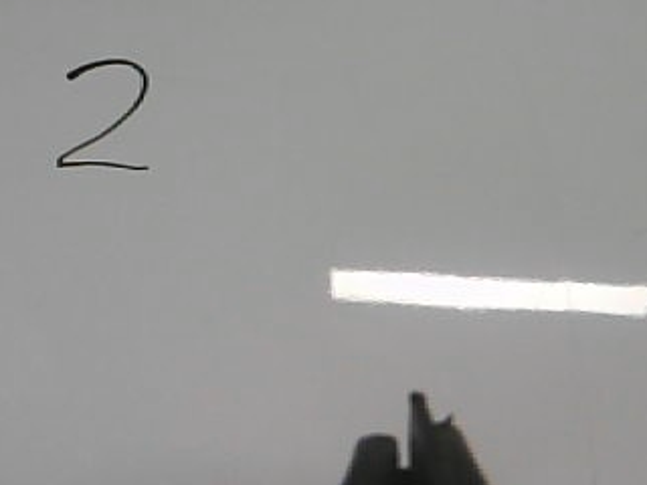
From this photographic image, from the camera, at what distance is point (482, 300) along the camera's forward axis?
36.7 cm

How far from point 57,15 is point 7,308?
0.115m

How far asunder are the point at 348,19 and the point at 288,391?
0.145 m

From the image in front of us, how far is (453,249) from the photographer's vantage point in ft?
1.216

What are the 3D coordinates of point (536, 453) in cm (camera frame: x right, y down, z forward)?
(7.7, 7.7, 35.7)

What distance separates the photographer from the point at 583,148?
0.372 m

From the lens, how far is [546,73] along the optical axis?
0.378 meters

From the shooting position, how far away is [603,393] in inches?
14.07

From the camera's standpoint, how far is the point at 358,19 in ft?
1.274

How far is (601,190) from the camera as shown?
0.369 metres

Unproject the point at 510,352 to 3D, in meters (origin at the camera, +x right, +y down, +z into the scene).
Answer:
(0.069, 0.041, 0.363)

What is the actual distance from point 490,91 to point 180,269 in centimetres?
13.6

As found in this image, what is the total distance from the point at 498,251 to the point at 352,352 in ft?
0.217

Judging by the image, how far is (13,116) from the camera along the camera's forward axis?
1.292 feet

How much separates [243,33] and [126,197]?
3.07 inches

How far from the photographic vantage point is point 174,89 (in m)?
0.390

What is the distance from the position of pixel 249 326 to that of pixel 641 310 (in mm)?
145

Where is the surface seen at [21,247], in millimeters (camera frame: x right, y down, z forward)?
(-113, 2, 385)
